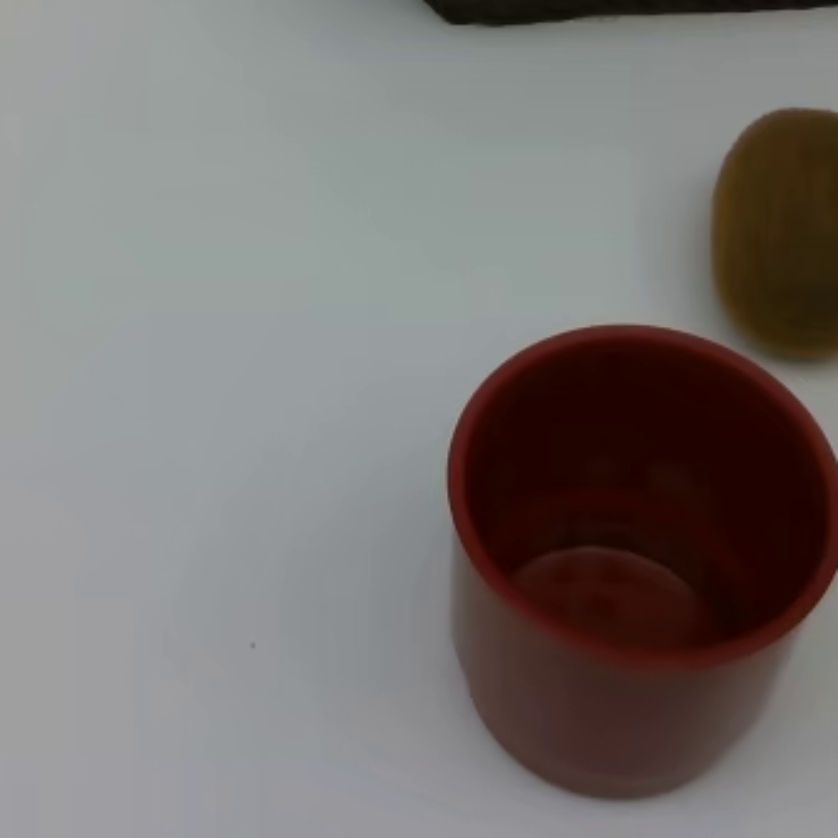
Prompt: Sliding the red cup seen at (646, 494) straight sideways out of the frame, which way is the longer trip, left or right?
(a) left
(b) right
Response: (a) left

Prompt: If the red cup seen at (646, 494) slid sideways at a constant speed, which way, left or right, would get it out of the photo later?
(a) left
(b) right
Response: (a) left

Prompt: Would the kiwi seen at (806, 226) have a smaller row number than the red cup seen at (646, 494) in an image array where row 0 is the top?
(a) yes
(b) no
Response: (a) yes

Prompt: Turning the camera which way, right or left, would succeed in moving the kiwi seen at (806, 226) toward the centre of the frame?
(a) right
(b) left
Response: (a) right

